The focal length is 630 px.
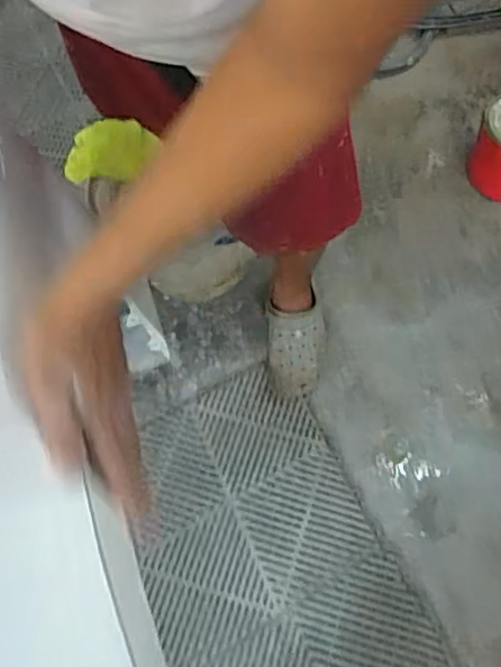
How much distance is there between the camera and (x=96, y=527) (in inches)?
18.57

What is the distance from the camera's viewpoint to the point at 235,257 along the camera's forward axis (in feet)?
4.194

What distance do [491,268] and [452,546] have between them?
0.556 meters

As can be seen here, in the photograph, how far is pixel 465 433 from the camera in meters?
1.258

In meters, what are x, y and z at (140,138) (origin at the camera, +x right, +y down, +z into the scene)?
(-0.203, -0.378, 1.189)

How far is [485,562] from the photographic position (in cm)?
118.8

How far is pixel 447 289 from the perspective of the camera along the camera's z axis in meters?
1.338

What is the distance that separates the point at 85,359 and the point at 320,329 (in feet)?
2.887

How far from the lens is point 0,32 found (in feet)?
5.456

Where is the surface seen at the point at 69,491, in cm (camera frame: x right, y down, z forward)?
(-11.4, 9.6, 47.1)

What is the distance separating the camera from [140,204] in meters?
0.463

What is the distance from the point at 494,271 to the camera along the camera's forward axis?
132.0 cm

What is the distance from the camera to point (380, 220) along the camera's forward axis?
55.50 inches

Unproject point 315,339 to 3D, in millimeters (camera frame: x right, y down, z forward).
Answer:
(138, 1, 1304)
